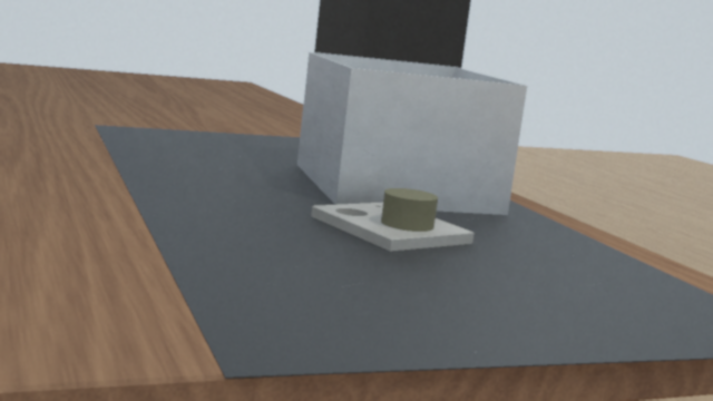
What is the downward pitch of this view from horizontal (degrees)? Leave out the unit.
12
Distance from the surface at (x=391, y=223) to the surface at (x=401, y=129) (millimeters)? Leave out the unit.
120
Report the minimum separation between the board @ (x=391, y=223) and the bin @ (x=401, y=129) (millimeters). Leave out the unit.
13
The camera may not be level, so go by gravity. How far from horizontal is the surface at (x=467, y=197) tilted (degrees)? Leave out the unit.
90
